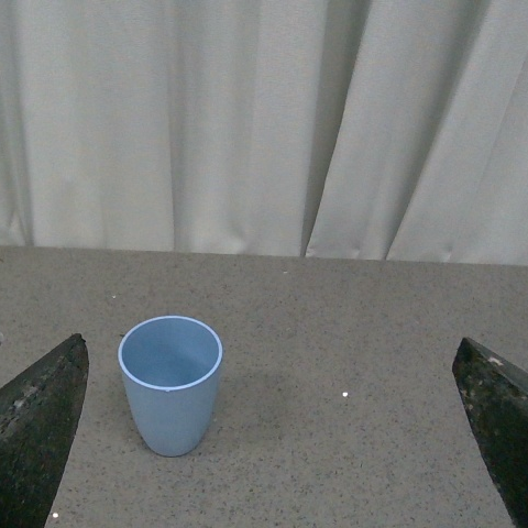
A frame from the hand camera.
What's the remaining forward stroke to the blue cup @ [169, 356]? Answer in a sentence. Counting only the direction the gripper points, the blue cup @ [169, 356] is ahead of the jaw tips by 224 mm.
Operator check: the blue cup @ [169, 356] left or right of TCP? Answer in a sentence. In the photo, the blue cup @ [169, 356] is found to the left of the gripper.
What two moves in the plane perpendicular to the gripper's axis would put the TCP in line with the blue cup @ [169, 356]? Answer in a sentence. The alignment correction needed for the blue cup @ [169, 356] in the end effector's frame is 59 mm to the left and 193 mm down.
